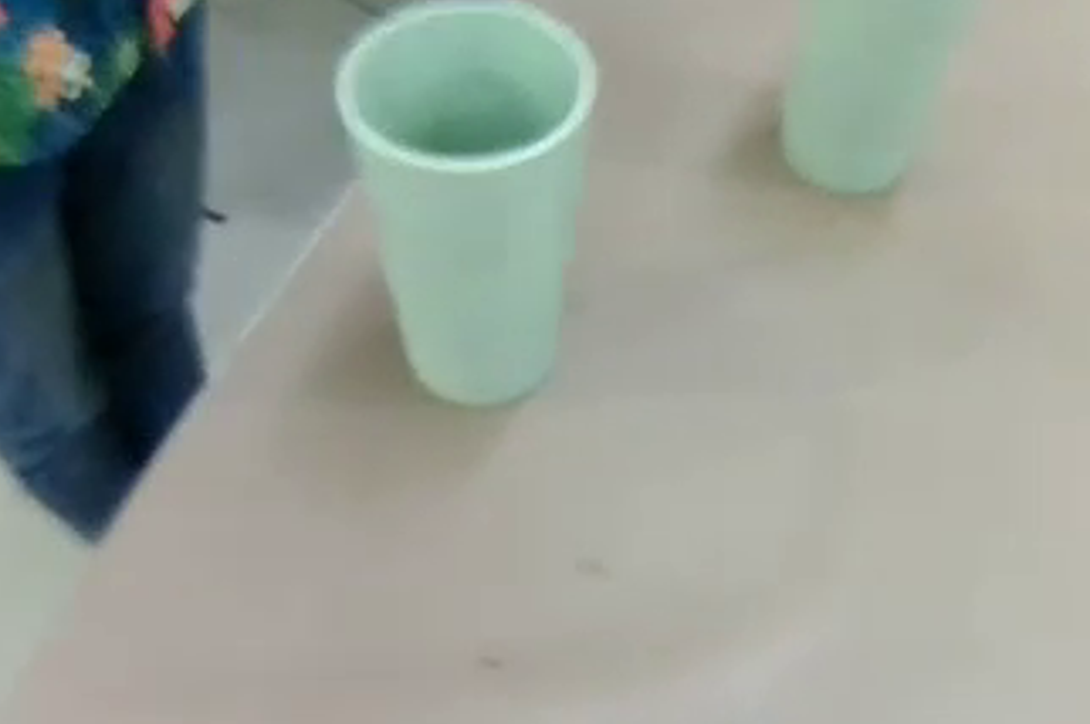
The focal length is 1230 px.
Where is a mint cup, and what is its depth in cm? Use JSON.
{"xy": [462, 93], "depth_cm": 45.3}
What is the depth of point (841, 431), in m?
0.529
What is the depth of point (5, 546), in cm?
142.8
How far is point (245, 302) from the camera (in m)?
1.640
